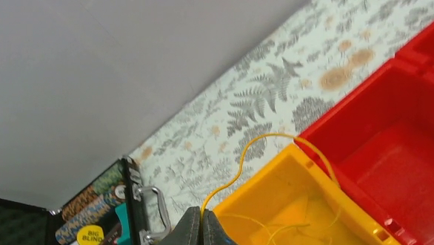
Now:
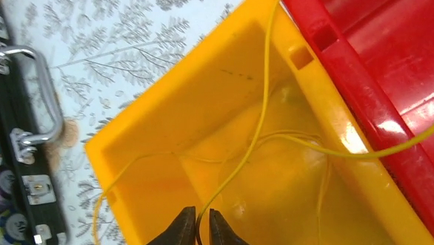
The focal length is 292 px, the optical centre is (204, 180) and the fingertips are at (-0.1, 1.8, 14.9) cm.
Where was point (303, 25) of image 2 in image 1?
[307, 153]
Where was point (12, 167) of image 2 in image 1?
out of view
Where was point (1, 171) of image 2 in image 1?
out of view
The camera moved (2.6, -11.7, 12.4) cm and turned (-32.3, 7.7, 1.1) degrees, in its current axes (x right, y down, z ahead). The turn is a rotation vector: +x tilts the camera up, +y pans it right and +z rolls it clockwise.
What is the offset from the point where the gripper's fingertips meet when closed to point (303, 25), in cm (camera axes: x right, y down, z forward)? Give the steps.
Match in image 1: (307, 153)
Lens distortion: small
Without the rotation = (307, 153) rotated by (32.3, -7.7, -1.1) degrees = (281, -41)
Shift in y = -41 − 25 = -66 px
Pixels from centre = -41 − 180 = -221 px
Depth = (focal length × move down − pixels from centre × move ahead) ÷ shift = (292 × (-11.7) − (-221) × 12.4) ÷ (-66) = (-3416.4 − (-2740.4)) ÷ (-66) = -676 ÷ (-66) = 10.2 cm
Right of the camera = (x − centre x) × depth ÷ focal length = (303 − 204) × 10.2 ÷ 292 = 3.5 cm
Down from the camera = (y − centre y) × depth ÷ focal length = (25 − 180) × 10.2 ÷ 292 = -5.4 cm
From the fingertips = (right, down, depth) − fingertips = (3.5, -5.4, 10.2) − (-0.1, 1.8, 14.9) = (3.6, -7.2, -4.7) cm
Between the fingers? no
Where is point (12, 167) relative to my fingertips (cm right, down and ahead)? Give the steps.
Match in image 1: out of view, so can't triangulate
Estimated depth ≈ 26.5 cm
Right of the camera ≈ -17.7 cm
Down from the camera ≈ -1.2 cm
From the fingertips = (right, down, depth) − fingertips = (-17.7, -1.2, 26.5) − (-0.1, 1.8, 14.9) = (-17.6, -3.0, 11.6) cm
Between the fingers? no
